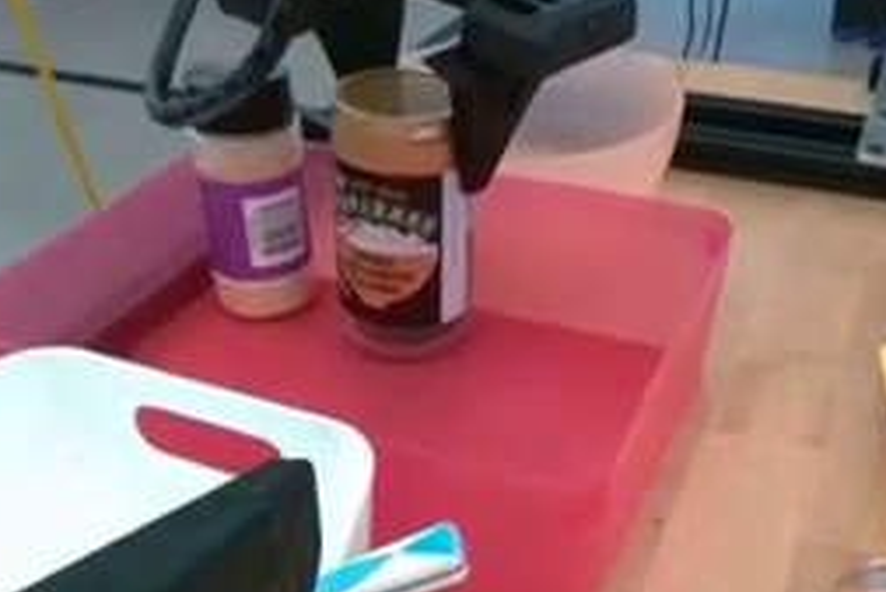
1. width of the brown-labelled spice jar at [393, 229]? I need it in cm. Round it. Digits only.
5
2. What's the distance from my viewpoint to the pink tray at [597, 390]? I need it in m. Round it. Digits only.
0.48
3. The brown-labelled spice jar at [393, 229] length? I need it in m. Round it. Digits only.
0.11
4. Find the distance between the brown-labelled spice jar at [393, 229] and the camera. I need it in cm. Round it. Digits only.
46
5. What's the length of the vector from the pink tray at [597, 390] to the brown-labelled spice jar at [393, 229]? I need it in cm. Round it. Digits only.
11
